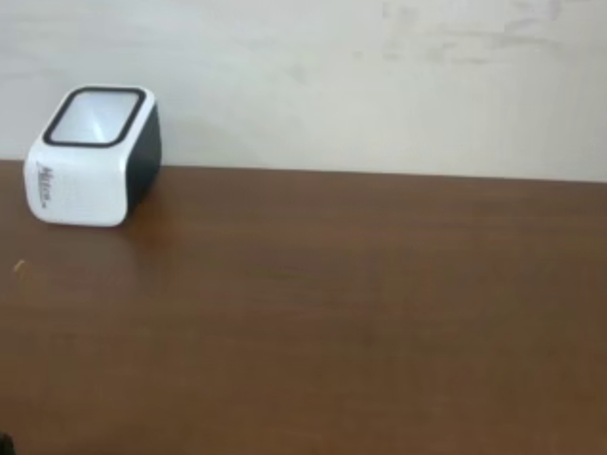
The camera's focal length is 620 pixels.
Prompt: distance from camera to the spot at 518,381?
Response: about 35.3 cm

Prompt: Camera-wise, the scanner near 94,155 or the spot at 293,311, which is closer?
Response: the spot at 293,311

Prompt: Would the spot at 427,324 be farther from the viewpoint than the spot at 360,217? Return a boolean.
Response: false

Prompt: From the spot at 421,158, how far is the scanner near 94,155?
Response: about 31.0 cm

